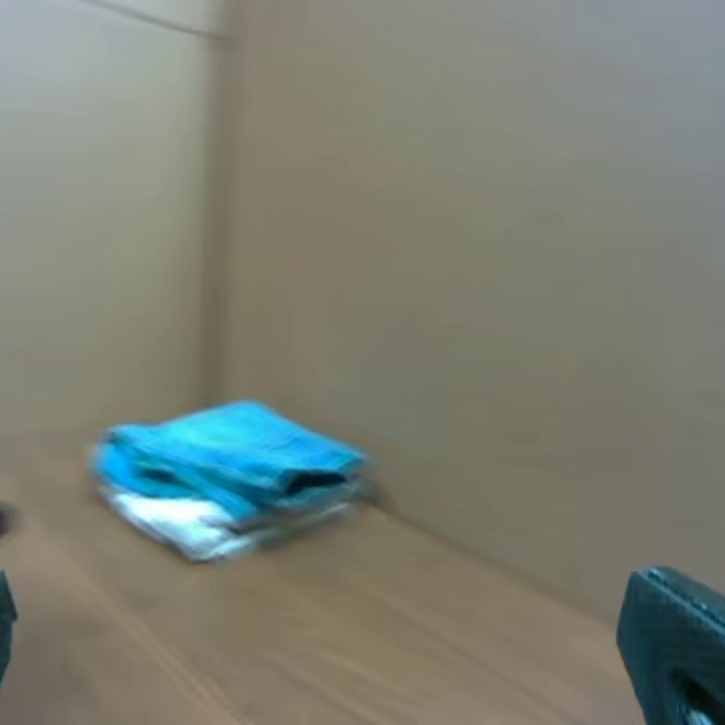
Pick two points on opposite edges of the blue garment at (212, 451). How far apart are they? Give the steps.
Actual size ≈ 30.3 cm
Opposite edges: (118, 427), (350, 488)
Size in pixels = sqrt((350 - 118)^2 + (488 - 427)^2) = 240 px
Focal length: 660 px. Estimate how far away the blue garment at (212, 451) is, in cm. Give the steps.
Depth = focal length * actual size / size in pixels = 660 * 30.3 / 240 = 83.3 cm
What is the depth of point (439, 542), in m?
0.794
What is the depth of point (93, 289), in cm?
102.9
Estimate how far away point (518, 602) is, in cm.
67.8
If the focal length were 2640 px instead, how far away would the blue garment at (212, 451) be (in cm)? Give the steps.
Depth = focal length * actual size / size in pixels = 2640 * 30.3 / 240 = 333.3 cm
